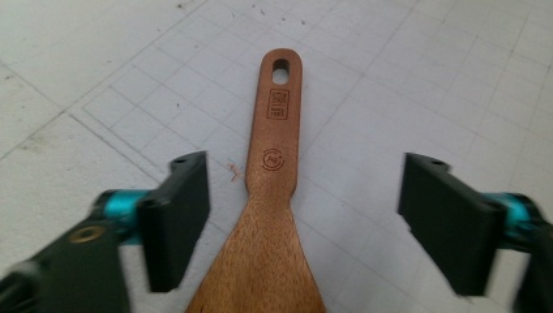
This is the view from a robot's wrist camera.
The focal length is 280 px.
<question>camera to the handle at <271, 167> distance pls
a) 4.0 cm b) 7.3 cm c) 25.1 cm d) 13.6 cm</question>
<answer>d)</answer>
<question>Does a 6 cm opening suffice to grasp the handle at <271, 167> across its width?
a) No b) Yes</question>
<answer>b)</answer>
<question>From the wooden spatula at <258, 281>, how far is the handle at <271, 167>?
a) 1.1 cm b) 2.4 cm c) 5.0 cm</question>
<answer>c)</answer>
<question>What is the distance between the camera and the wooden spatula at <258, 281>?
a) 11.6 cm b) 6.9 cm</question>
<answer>a)</answer>
